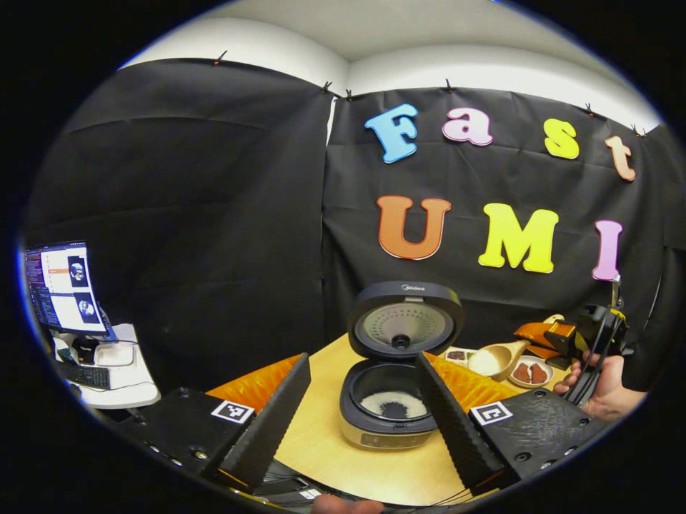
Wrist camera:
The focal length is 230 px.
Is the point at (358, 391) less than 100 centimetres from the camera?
Yep.

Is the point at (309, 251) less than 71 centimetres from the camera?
Nope.

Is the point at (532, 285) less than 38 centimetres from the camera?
Nope.

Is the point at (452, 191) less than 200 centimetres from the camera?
Yep.

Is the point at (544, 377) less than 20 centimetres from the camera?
Nope.

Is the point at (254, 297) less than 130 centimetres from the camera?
Yep.

